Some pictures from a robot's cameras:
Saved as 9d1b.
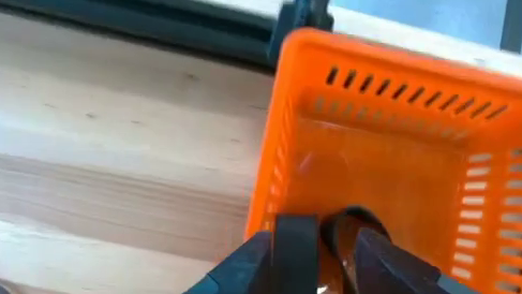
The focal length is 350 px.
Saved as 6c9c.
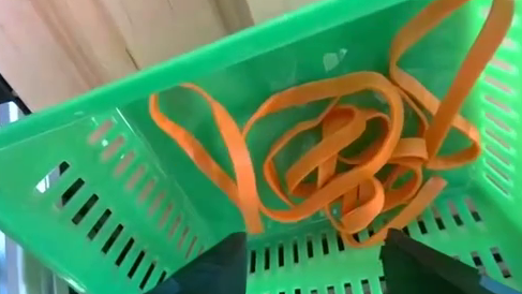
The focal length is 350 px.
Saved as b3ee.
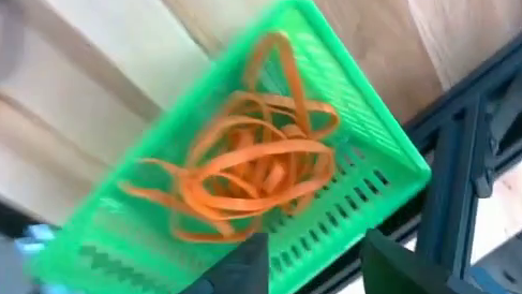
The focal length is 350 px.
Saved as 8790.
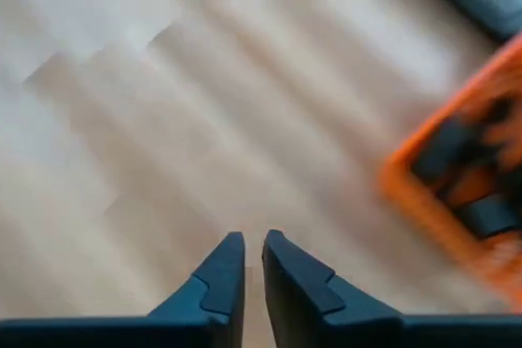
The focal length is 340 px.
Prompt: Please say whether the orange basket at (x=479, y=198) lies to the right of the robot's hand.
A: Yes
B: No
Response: A

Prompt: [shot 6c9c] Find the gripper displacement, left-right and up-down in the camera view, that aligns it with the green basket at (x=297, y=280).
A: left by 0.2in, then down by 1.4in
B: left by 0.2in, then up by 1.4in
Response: A

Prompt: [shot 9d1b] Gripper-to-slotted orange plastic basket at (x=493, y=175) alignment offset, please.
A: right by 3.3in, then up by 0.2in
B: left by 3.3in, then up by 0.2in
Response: A

